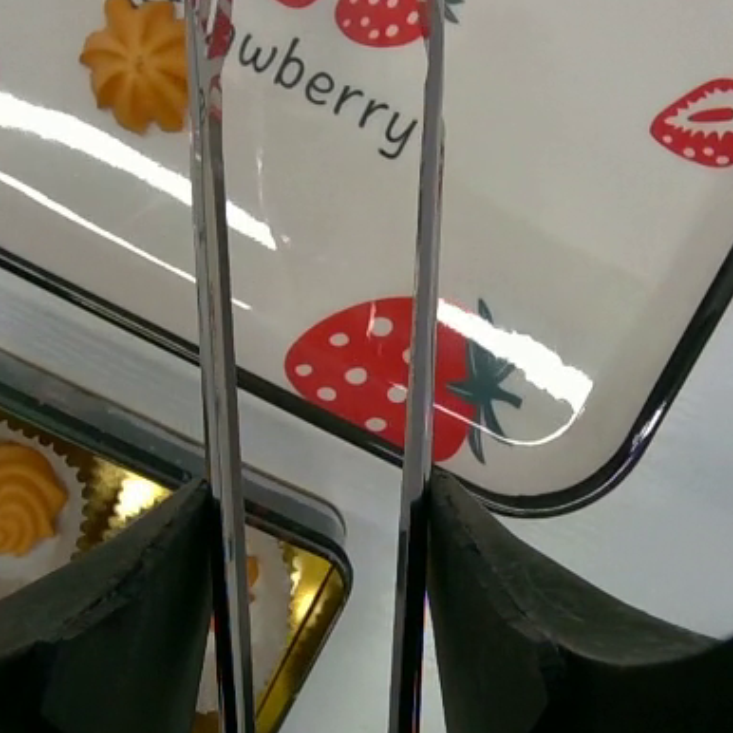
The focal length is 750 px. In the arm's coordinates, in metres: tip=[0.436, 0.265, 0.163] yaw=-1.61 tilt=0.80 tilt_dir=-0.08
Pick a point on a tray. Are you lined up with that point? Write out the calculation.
Tray: pixel (644, 86)
Spot straight below the gripper: (319, 424)
Error right in the image ≈ 0.116 m
Error up in the image ≈ 0.116 m
Image right, in the arm's axes = (cos(yaw), sin(yaw)) = (cos(-1.61), sin(-1.61)) = (-0.039, -0.999)
Image up, in the arm's axes = (-sin(yaw), cos(yaw)) = (0.999, -0.039)
Move = error right · image right + error up · image up = 0.116 · (-0.039, -0.999) + 0.116 · (0.999, -0.039) = (0.111, -0.120) m
Goal = tip + move = (0.436, 0.265) + (0.111, -0.120) = (0.547, 0.145) m
Distance to move = √(0.111² + (-0.120)²) = 0.163 m
Lined up (within 0.02 m)? 0.163 ≥ 0.02, so no
